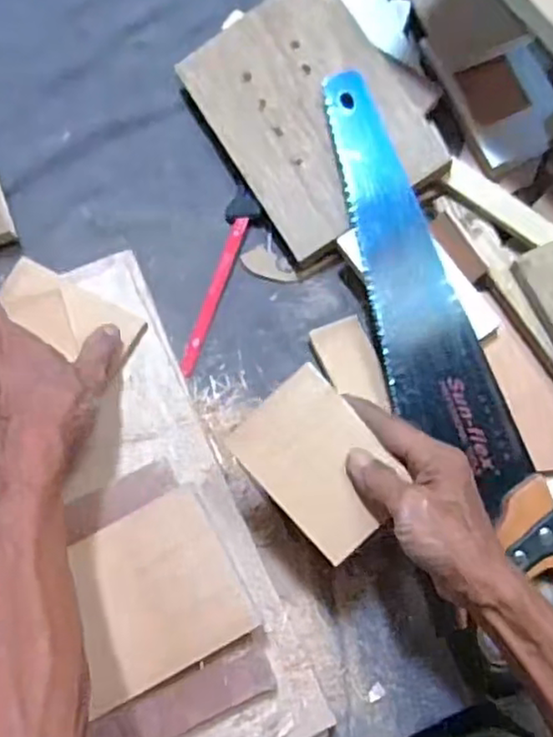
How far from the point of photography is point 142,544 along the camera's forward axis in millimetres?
481

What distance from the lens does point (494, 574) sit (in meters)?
0.37

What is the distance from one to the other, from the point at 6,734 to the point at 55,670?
0.115ft

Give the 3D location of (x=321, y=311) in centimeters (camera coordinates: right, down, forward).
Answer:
(4.0, -4.8, 58.0)

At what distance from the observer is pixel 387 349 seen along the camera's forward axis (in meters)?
0.53

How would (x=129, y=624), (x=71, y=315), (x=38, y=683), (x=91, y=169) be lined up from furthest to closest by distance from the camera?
(x=91, y=169), (x=71, y=315), (x=129, y=624), (x=38, y=683)

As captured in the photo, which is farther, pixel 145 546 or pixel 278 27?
pixel 278 27

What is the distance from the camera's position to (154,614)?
47.0 centimetres

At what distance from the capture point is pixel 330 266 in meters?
0.59

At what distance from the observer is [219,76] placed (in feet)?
2.03

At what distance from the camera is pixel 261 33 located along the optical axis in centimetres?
61.4

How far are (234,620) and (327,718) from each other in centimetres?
11.0

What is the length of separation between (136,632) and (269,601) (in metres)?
0.10

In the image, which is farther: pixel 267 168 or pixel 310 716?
pixel 267 168

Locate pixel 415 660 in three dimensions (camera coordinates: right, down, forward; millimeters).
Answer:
(110, 231, 498)

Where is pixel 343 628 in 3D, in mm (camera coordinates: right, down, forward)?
(53, 207, 507)

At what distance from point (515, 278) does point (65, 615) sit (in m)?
0.40

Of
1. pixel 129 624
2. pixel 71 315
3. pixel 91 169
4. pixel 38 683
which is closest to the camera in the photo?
pixel 38 683

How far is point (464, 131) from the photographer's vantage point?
59.8 cm

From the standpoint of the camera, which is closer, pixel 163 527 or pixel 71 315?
pixel 163 527

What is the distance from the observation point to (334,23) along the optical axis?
598mm

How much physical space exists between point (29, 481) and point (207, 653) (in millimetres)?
176

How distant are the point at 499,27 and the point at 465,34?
0.03m
